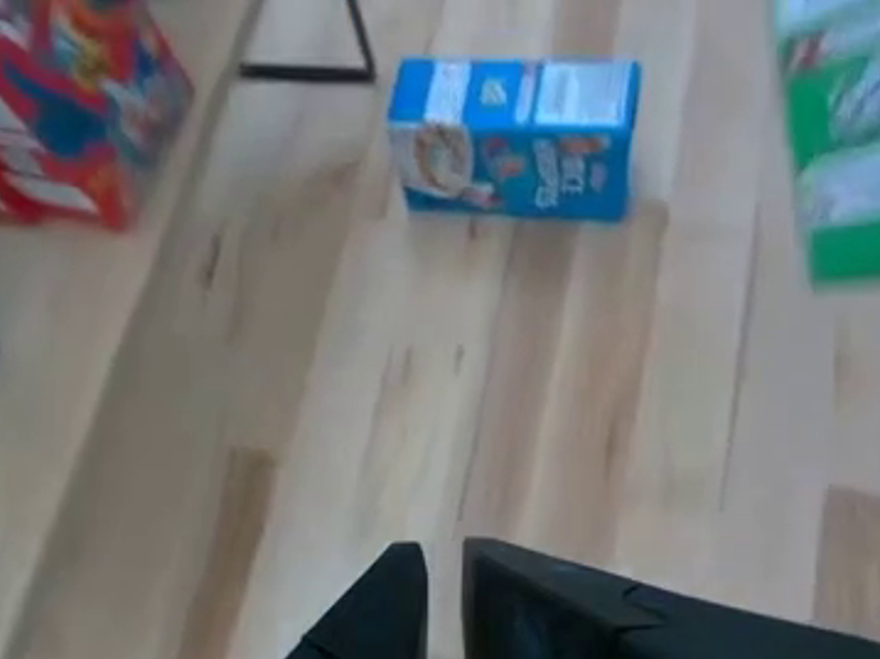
Question: How long is the blue cereal box at (512,129) in reality?
Answer: 117 mm

Question: What depth would a depth sensor at the camera report for the blue cereal box at (512,129)?
Answer: 384 mm

Question: Let's figure out how wide the blue cereal box at (512,129) is.
Answer: 79 mm

